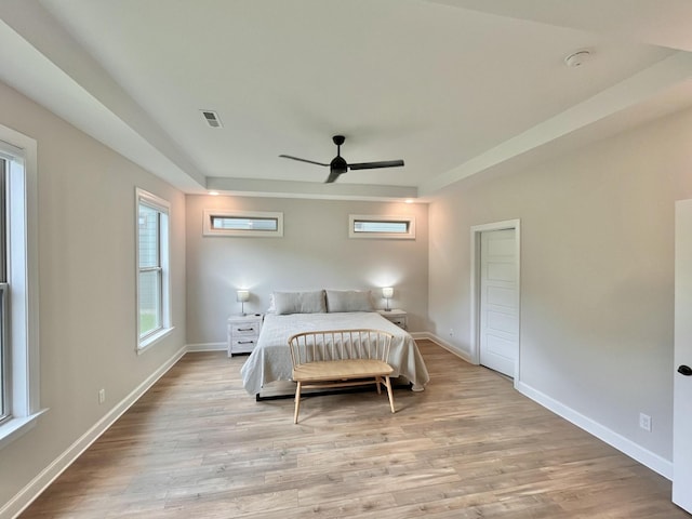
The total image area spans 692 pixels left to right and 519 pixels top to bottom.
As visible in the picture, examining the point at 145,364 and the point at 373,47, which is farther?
the point at 145,364

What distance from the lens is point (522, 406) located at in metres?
3.20

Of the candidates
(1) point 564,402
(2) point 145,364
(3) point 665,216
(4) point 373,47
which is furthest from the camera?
(2) point 145,364

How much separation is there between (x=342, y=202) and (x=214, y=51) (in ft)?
12.4

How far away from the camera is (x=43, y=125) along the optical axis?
6.72 feet

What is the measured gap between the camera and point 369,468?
2227 mm

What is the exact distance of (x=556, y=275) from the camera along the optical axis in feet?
10.1

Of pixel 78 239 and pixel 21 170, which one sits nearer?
pixel 21 170

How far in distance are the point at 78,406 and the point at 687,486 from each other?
4261 millimetres

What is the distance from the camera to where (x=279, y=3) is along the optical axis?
1.46 m

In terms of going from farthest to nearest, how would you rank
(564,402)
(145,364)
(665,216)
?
(145,364), (564,402), (665,216)

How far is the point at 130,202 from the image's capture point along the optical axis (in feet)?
10.6

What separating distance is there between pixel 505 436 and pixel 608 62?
2.91m

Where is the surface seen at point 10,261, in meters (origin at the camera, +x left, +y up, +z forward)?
(2.08, -0.01, 1.86)

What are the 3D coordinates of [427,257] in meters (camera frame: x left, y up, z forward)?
(-1.60, 0.03, 5.87)

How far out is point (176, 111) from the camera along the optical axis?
2.61m

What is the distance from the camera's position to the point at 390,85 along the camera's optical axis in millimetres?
2201

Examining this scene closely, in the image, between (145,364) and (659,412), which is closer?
(659,412)

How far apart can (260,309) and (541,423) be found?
4.18 meters

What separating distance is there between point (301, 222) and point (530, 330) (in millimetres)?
3811

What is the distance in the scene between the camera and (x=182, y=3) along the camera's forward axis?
4.83 feet

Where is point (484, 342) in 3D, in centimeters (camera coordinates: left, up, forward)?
(-201, -120, 435)

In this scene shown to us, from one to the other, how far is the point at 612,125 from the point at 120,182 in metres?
4.44
